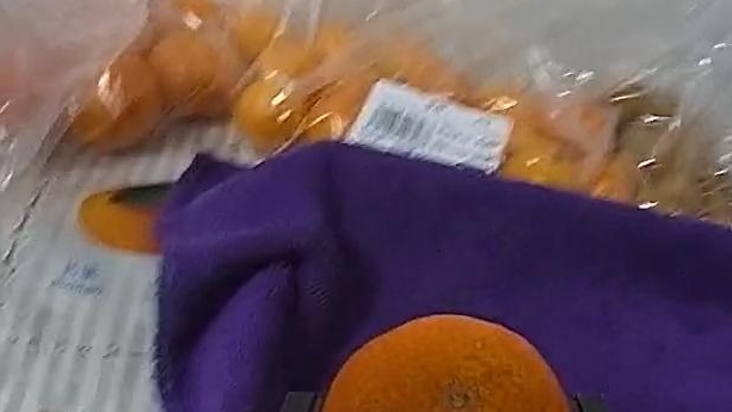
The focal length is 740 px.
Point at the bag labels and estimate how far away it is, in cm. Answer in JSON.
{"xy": [440, 121], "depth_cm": 28.4}
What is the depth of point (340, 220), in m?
0.231
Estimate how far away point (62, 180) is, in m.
0.245
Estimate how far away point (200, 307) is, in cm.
17.6
